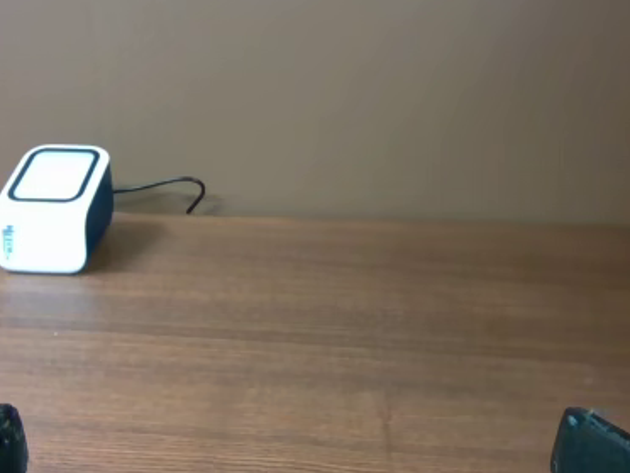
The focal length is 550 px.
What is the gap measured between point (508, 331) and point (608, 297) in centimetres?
12.6

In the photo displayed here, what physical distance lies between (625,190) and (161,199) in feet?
1.761

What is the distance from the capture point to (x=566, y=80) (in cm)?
58.9

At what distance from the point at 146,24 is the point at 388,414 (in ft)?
1.463

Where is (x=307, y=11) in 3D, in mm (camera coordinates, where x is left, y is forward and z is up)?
(8, 554, 229)

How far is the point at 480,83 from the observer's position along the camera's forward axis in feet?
1.932

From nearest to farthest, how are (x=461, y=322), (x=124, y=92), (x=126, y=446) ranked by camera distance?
(x=126, y=446) < (x=461, y=322) < (x=124, y=92)

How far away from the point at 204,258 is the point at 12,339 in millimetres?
187

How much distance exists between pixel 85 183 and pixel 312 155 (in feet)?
0.800

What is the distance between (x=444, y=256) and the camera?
22.33 inches

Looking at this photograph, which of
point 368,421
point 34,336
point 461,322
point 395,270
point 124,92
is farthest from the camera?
point 124,92

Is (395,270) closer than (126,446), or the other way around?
(126,446)

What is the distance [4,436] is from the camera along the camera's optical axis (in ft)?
0.283

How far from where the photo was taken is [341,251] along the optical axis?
568mm

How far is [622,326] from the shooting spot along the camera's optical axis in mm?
469

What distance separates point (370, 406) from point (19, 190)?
0.372 m

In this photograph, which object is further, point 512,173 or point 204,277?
point 512,173

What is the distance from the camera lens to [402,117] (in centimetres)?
60.2

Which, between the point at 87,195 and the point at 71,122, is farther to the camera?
the point at 71,122

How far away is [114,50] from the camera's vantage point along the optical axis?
1.856ft

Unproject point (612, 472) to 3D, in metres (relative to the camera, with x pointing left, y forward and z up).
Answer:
(-0.042, 0.080, -0.034)

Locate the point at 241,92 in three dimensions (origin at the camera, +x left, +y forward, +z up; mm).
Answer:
(80, 587, 155)

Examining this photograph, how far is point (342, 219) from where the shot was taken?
25.70 inches
